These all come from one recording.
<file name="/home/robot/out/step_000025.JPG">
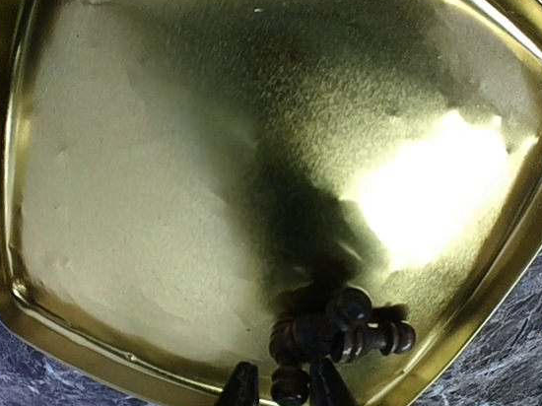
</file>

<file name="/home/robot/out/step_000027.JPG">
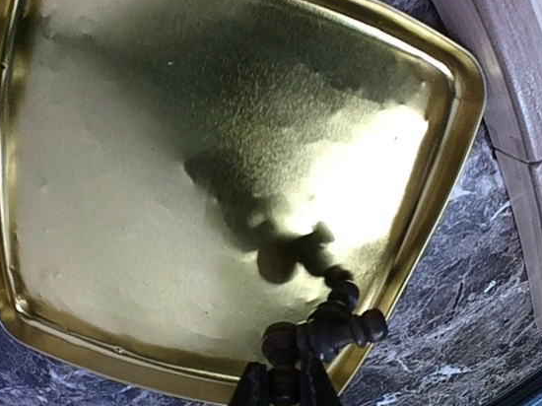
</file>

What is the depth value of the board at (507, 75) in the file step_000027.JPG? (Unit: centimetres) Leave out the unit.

8.0

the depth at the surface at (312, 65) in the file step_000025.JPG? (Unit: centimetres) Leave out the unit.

7.7

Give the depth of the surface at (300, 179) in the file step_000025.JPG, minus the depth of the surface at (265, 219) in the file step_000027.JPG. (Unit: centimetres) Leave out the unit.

-3.2

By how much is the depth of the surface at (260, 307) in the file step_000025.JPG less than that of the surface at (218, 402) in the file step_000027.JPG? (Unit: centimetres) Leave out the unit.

3.7

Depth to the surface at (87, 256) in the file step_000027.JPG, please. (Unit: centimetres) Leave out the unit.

12.4

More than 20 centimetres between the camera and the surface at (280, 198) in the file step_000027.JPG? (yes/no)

no

